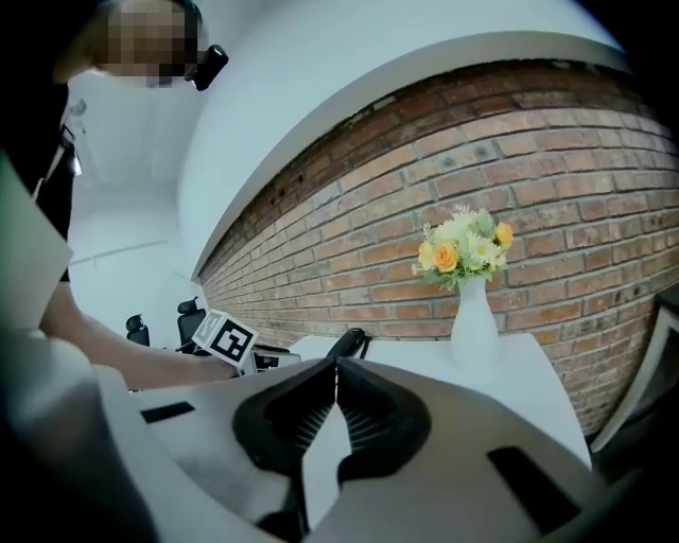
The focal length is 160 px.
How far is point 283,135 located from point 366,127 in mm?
232

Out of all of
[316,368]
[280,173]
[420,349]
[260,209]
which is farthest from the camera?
[260,209]

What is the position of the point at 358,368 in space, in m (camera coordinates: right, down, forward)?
(0.011, 0.057, 0.089)

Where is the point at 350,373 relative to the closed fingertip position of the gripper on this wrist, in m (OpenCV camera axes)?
(0.013, 0.007, -0.020)

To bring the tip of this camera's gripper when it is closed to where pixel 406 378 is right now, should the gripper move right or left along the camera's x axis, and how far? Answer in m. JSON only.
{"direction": "right", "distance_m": 0.043}

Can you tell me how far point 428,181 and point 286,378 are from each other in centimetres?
43.9

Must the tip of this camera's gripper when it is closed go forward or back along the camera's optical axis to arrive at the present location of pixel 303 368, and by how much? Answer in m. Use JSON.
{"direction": "back", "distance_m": 0.018}

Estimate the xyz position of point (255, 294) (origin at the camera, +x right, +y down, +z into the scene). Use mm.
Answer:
(-511, 122, 895)

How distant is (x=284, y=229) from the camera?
0.624m

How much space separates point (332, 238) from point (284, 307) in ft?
1.425

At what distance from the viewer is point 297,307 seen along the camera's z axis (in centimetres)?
68.5

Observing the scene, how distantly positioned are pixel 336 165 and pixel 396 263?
1.127ft

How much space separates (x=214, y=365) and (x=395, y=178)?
53.7cm

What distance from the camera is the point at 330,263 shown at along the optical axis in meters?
0.533

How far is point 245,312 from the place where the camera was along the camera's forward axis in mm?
1054

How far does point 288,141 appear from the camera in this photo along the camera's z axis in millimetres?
375

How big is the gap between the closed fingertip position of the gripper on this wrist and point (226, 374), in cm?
21.2

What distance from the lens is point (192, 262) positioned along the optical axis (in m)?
1.355

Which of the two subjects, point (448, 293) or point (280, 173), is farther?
point (280, 173)

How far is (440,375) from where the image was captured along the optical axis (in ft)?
0.902

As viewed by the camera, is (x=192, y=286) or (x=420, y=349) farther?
(x=192, y=286)

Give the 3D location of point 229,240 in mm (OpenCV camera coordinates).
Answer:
(-756, -232, 960)

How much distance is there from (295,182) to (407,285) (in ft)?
1.720

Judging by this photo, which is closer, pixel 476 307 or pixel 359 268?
pixel 476 307

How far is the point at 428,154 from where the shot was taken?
30.2cm

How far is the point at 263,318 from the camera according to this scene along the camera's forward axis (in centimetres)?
90.6

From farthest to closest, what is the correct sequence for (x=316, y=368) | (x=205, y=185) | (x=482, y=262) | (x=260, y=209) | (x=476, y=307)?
(x=205, y=185), (x=260, y=209), (x=476, y=307), (x=482, y=262), (x=316, y=368)
